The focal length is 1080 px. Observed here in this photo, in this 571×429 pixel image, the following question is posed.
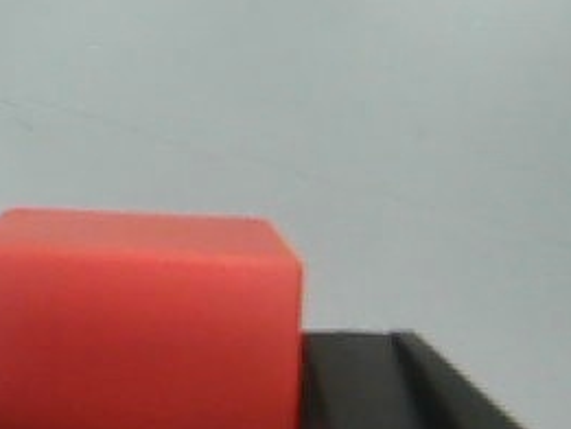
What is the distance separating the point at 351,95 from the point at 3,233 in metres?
1.360

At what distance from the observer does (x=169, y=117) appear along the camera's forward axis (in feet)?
4.653

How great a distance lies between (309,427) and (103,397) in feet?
0.071

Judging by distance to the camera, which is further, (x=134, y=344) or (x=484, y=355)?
(x=484, y=355)

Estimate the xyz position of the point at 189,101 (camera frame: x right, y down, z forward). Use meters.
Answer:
(-0.127, -0.149, 1.437)

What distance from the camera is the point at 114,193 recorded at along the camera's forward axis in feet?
4.332

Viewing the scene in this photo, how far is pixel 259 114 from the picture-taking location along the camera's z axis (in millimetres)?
1428

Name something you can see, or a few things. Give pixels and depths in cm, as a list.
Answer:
- red block (127,395): 11.7 cm

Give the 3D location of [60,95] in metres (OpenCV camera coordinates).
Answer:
(-0.304, -0.161, 1.441)

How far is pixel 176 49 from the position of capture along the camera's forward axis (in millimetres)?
1497

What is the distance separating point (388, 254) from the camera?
1.292m

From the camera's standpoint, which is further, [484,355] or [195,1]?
[195,1]

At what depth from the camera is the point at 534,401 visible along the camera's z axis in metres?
1.184

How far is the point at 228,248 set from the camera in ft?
0.397

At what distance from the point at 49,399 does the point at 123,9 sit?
4.842 feet

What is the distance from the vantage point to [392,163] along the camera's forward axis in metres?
1.386

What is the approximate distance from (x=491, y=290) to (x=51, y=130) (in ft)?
1.896
